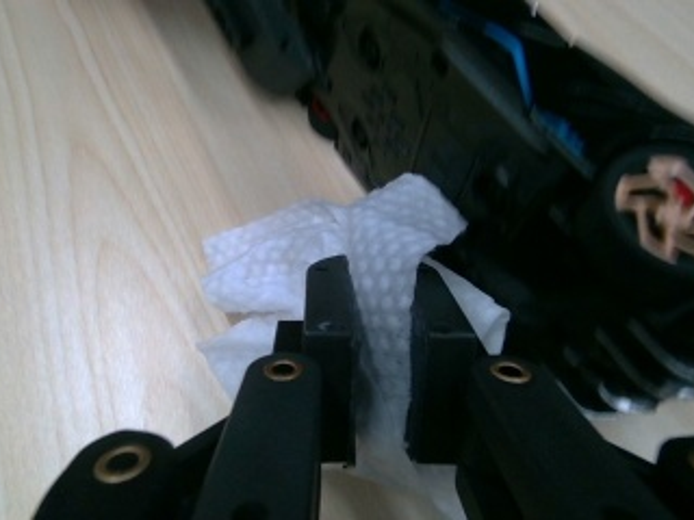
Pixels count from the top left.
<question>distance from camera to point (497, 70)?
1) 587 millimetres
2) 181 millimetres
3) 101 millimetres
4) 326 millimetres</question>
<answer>3) 101 millimetres</answer>
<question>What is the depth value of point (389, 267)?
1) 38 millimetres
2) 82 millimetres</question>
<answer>2) 82 millimetres</answer>
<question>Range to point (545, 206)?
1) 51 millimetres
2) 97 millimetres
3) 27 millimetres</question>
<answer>2) 97 millimetres</answer>
